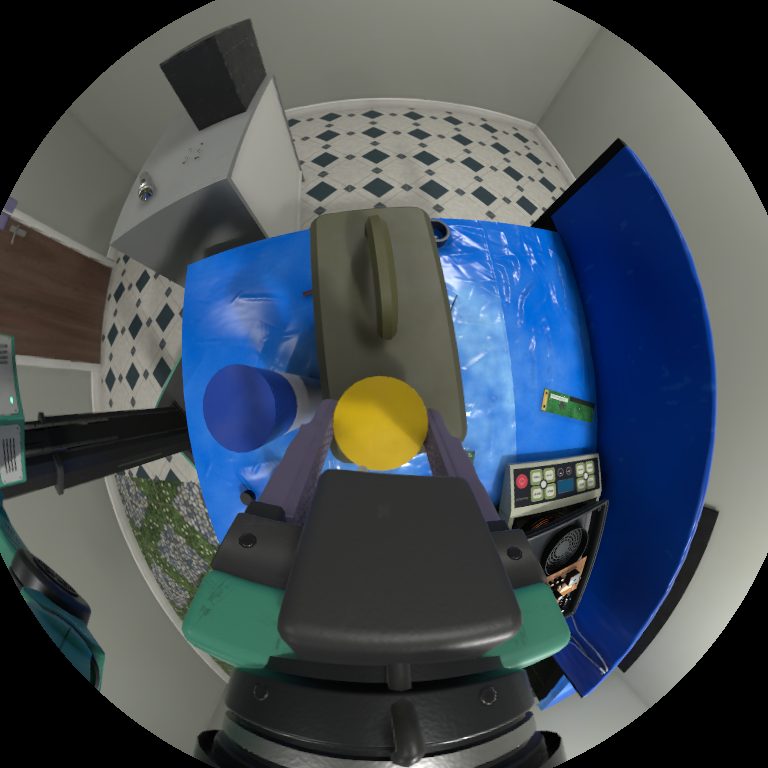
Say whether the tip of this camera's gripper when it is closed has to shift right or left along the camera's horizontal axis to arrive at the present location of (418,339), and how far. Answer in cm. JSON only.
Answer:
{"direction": "right", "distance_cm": 3.1}

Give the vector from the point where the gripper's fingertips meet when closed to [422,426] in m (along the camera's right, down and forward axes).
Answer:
(0.025, 0.004, -0.022)

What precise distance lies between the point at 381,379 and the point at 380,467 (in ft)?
0.170

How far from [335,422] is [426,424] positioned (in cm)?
5.3

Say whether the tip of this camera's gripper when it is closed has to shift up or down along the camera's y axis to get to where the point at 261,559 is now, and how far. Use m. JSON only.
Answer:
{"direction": "down", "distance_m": 0.018}

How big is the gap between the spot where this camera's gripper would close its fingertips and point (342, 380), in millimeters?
50

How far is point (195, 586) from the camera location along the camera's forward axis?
996 millimetres

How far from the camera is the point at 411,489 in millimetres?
44

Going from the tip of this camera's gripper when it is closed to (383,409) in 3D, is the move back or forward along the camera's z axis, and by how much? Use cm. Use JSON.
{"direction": "back", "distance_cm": 2.3}

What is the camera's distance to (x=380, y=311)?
172 mm

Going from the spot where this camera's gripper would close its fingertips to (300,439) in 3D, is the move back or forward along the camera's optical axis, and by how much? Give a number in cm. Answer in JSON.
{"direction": "back", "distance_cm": 5.6}

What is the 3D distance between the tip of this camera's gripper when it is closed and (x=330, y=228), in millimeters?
176

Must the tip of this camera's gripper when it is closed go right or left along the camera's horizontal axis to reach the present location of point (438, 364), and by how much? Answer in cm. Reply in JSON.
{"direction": "right", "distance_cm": 4.7}

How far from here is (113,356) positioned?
100.7cm

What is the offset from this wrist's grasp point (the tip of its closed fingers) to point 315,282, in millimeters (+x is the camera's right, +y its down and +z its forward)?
(-57, -110, 36)

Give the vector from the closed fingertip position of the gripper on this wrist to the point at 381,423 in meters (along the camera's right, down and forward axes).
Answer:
(0.001, 0.002, -0.023)

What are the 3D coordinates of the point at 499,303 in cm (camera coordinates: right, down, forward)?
(20.6, -14.3, 40.3)

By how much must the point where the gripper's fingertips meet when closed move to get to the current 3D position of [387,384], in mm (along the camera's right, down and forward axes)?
(5, -21, -23)

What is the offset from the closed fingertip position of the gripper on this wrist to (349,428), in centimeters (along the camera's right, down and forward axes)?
(-1.7, 0.5, -2.4)

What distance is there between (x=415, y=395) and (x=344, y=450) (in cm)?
5.2
